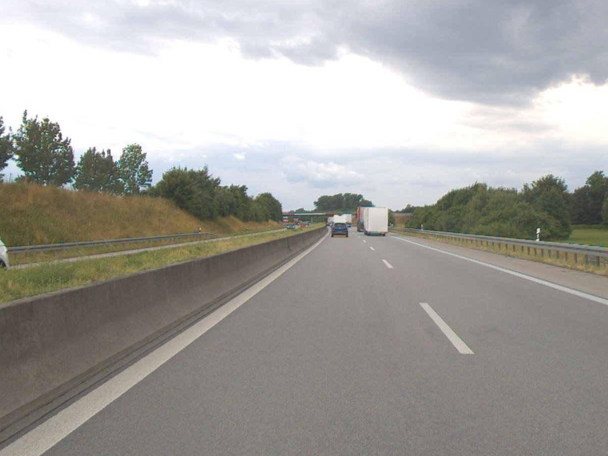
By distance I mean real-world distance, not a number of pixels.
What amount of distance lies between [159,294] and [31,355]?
15.1ft

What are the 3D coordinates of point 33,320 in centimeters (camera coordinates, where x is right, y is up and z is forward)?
(-236, -77, 731)

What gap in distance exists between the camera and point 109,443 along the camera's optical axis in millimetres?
5769

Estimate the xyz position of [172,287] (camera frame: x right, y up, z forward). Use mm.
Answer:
(-2005, -863, 12597)

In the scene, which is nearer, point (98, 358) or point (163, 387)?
point (163, 387)

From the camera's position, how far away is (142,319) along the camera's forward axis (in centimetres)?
1058

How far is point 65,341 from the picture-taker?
7911mm

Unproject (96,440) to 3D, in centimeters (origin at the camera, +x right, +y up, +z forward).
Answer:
(-146, -143, 588)

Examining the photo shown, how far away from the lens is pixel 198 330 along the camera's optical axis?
11.6 meters

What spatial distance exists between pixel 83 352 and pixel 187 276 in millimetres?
5691

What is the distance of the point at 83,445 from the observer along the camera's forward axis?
5.68 m

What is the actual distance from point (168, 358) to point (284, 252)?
2370 cm

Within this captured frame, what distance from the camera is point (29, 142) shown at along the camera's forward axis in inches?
2551

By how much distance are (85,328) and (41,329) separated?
118 cm

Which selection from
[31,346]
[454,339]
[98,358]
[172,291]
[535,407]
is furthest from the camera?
[172,291]

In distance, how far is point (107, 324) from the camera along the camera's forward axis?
30.5ft

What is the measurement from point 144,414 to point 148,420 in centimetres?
10

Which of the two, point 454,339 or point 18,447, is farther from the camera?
point 454,339

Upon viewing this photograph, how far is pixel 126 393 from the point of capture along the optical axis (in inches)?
291

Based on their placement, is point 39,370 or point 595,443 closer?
point 595,443

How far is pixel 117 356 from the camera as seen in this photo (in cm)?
902

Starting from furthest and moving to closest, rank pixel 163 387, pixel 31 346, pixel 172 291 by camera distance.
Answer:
pixel 172 291 → pixel 163 387 → pixel 31 346

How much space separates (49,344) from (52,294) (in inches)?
24.4
